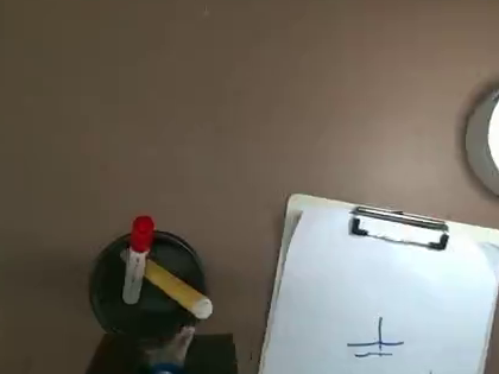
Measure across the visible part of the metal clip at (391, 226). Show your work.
Actual size ≈ 9.9 cm
Edges: (349, 219), (448, 237)
Apparent size = √((448 - 349)² + (237 - 219)²) = 101 px
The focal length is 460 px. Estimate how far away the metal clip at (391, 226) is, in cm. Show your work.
Distance from the camera = focal length · actual size / apparent size = 460 · 9.9 / 101 = 45.1 cm
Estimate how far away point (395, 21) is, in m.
0.451
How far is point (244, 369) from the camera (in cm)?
44.6
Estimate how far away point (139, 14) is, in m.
0.444
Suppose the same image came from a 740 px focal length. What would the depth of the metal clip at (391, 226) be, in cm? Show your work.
Distance from the camera = focal length · actual size / apparent size = 740 · 9.9 / 101 = 72.5 cm
